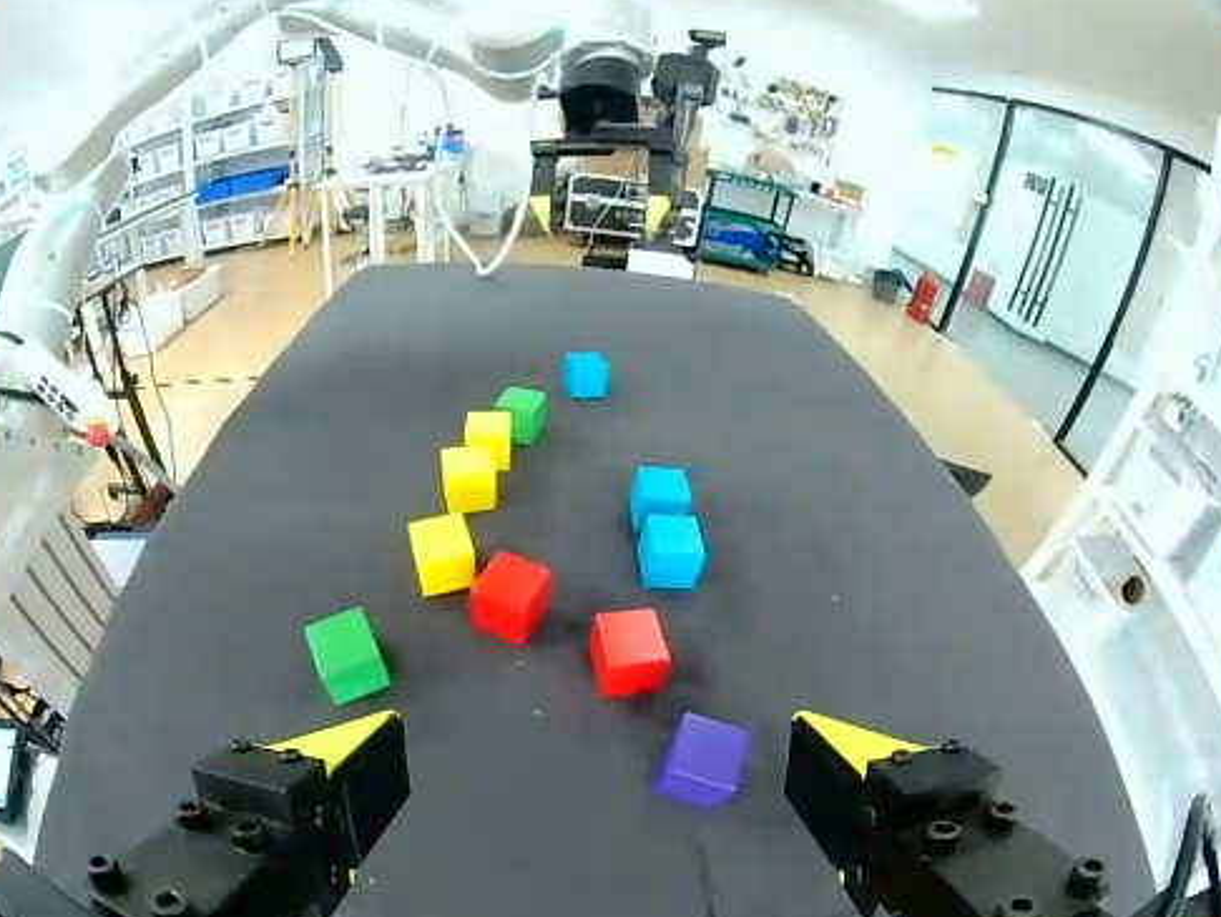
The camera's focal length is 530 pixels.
The blue cube at (669, 538) measures 3.5 cm across.
Looking through the camera, the purple cube at (704, 765) is about 19.8 cm away.
Checking the green cube at (345, 654) against the yellow cube at (440, 541), the one with less depth is the green cube.
